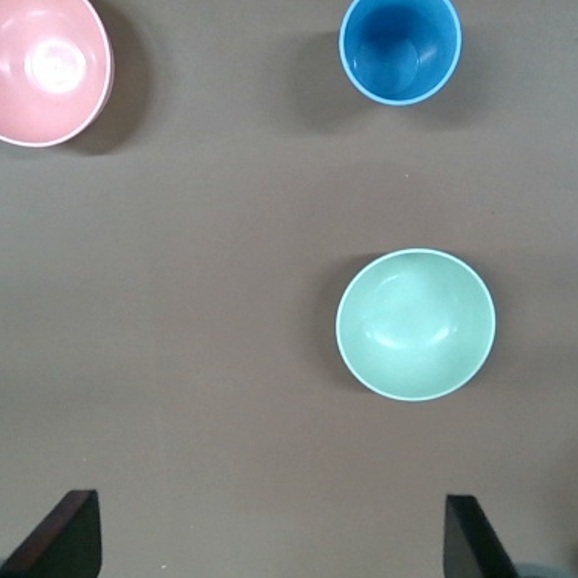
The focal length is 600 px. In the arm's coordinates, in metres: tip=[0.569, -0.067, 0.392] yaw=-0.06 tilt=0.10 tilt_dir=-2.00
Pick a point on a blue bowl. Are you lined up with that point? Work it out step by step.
Blue bowl: at (399, 29)
Spot straight below the gripper: (315, 268)
Error right in the picture ≈ 0.072 m
Error up in the picture ≈ 0.203 m
Picture right, in the arm's axes = (cos(yaw), sin(yaw)) = (cos(-0.06), sin(-0.06)) = (0.998, -0.060)
Picture up, in the arm's axes = (-sin(yaw), cos(yaw)) = (0.060, 0.998)
Move = error right × picture right + error up × picture up = 0.072 × (0.998, -0.060) + 0.203 × (0.060, 0.998) = (0.084, 0.198) m
Target = tip + move = (0.569, -0.067) + (0.084, 0.198) = (0.653, 0.131) m
Distance to move = √(0.084² + 0.198²) = 0.215 m
Lined up (within 0.02 m)? 0.215 ≥ 0.02, so no
